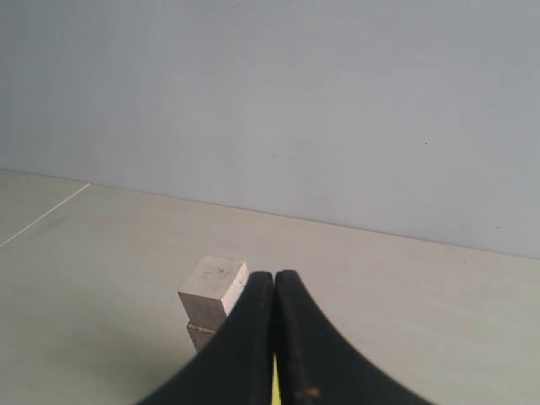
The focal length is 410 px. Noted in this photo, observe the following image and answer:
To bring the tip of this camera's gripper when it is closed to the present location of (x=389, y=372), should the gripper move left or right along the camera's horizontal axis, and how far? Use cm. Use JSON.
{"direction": "right", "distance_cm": 13.5}

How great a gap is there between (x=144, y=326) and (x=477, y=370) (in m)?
0.432

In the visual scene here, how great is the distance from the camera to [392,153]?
0.589 meters

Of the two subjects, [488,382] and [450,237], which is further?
[450,237]

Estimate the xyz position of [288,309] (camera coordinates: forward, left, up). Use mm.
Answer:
(93, -4, -27)

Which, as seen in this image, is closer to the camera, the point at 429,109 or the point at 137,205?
the point at 429,109

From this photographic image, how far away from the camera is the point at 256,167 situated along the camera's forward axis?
28.71 inches

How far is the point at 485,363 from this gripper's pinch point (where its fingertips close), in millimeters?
448

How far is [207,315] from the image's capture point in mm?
316

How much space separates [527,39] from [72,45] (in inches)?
28.43

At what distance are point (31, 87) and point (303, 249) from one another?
687 millimetres

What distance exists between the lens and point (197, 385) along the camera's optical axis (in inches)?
2.56

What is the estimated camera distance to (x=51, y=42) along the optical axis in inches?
31.20

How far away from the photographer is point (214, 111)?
700 mm

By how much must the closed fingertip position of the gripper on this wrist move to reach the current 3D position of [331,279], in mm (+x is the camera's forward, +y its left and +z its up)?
(494, -90, -103)

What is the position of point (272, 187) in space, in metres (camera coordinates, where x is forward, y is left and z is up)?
(0.739, -0.007, -0.002)

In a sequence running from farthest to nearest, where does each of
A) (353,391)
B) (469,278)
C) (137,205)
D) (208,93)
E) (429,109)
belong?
(137,205) → (208,93) → (469,278) → (429,109) → (353,391)

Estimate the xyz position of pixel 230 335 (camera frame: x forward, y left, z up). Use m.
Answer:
(0.082, 0.008, -0.029)

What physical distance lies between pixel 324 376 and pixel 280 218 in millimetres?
705

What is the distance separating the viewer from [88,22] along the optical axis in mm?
721

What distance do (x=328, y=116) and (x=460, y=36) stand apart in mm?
196

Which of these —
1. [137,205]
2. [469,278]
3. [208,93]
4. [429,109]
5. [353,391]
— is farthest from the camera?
[137,205]

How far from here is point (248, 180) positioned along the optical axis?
0.758 m

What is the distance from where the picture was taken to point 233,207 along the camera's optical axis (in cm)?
82.4

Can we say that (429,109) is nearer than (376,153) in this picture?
Yes

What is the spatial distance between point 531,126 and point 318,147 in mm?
276

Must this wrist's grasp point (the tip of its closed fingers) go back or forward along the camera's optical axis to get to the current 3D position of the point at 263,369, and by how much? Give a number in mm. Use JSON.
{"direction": "back", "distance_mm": 48}
